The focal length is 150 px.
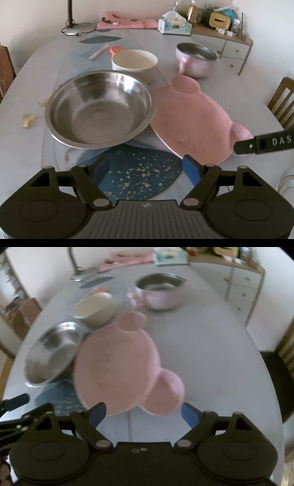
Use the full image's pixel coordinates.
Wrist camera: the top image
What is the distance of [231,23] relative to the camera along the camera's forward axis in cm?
89.9

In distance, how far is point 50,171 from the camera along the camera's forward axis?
80mm

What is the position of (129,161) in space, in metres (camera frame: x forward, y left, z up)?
(0.238, 0.028, -0.067)

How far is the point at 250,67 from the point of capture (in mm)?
982

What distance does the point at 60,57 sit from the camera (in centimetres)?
46.4

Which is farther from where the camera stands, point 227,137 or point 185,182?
point 227,137

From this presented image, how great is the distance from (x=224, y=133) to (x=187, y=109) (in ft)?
0.31

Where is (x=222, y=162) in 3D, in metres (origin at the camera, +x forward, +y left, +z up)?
(0.247, -0.138, -0.079)

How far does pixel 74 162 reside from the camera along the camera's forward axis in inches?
8.82

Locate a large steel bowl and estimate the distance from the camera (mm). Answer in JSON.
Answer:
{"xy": [101, 109], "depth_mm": 305}

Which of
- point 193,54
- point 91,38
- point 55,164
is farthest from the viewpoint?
point 91,38

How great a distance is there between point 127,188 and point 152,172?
0.154ft

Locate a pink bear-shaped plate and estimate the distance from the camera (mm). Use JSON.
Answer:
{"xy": [193, 124], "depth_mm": 300}

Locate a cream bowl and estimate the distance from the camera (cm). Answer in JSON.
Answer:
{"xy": [135, 63], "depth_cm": 38.9}

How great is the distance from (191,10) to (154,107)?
2.790 feet

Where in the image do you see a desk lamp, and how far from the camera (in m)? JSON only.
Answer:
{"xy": [77, 25], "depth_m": 0.673}

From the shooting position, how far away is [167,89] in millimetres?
328

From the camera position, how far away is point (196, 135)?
28.2 cm

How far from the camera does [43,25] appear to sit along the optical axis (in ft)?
2.31

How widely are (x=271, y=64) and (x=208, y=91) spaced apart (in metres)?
0.91

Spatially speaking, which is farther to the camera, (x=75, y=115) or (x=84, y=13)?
(x=84, y=13)

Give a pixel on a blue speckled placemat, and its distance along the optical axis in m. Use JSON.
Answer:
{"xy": [140, 174], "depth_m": 0.225}

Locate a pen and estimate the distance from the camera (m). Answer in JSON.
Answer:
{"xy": [99, 52], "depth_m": 0.479}
